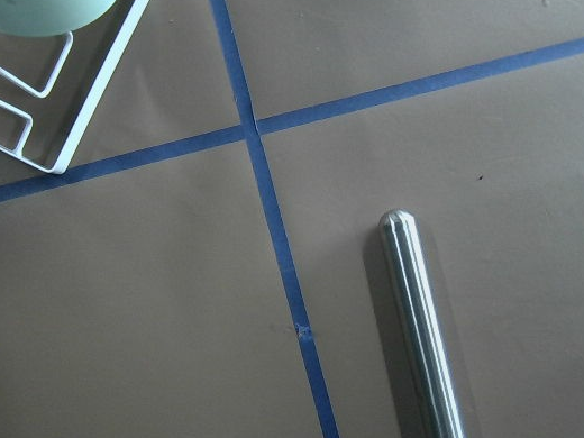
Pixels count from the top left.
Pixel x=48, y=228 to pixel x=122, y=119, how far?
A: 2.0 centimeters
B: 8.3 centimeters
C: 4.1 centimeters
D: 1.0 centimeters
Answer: B
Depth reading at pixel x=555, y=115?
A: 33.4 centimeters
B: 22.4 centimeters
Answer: A
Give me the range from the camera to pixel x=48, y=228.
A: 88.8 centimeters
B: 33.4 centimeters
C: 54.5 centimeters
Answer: B
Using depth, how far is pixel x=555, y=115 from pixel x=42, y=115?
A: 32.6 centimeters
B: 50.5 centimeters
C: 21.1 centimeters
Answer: A
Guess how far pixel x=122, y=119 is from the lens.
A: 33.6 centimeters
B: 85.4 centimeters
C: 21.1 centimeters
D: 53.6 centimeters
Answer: A
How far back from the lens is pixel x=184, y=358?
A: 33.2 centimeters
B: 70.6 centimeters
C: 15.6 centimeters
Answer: A
